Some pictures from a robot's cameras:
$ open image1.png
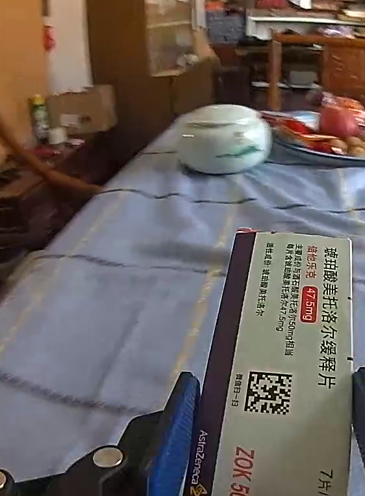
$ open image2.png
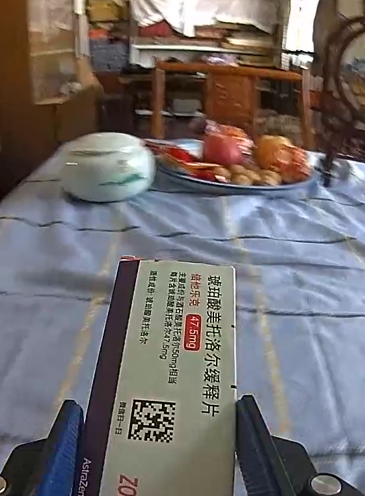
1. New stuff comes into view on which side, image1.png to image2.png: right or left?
right
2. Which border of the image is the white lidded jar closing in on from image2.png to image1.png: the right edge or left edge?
right edge
